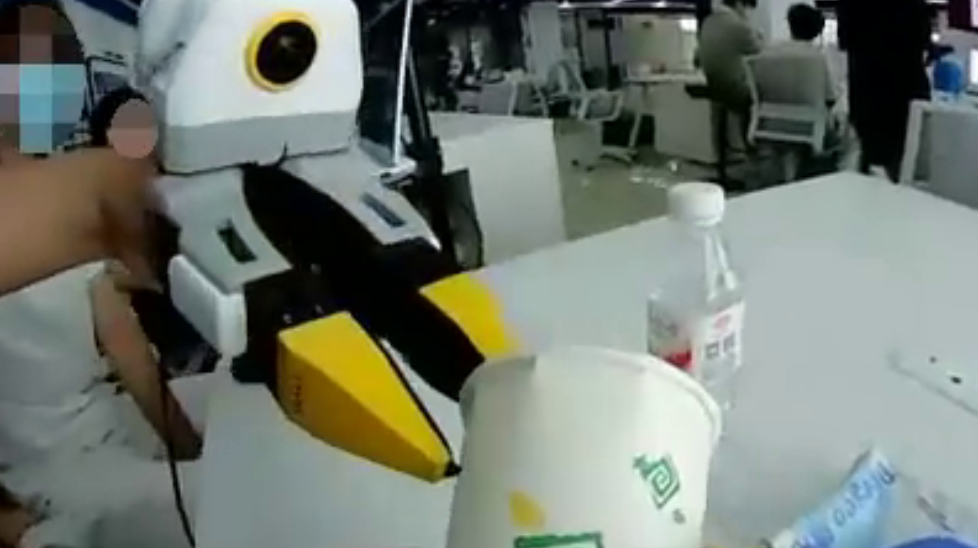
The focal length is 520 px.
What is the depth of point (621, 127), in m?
4.561
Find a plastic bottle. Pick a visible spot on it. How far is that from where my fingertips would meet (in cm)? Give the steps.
Where the fingertips would meet: pixel (593, 536), depth ≈ 12.8 cm
Plastic bottle: pixel (697, 307), depth ≈ 29.8 cm
Forward = object depth - fingertip depth = 29.8 - 12.8 = 17.0 cm
Right of the fingertips ≈ 7.5 cm
Down from the fingertips ≈ -6.5 cm
Straight-line distance = sqrt(forward^2 + right^2 + down^2) = sqrt(17.0^2 + 7.5^2 + (-6.5)^2) = 19.7 cm
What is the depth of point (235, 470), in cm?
37.5
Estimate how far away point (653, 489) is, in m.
0.093
